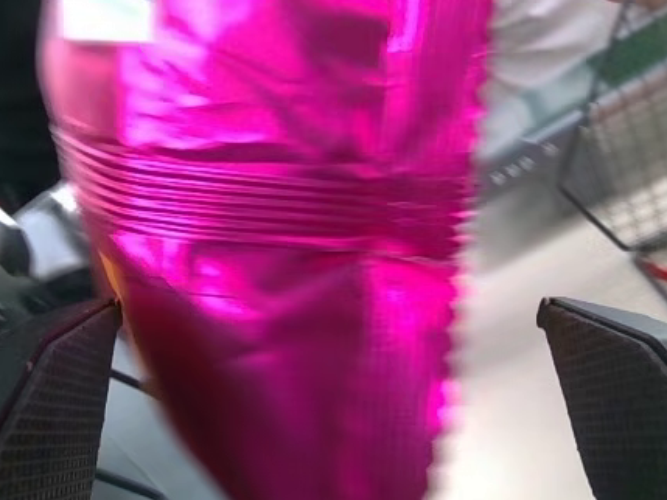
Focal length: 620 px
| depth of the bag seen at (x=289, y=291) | 9.6 cm. |
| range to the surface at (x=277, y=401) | 9.7 cm. |
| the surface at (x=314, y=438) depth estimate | 9.7 cm. |
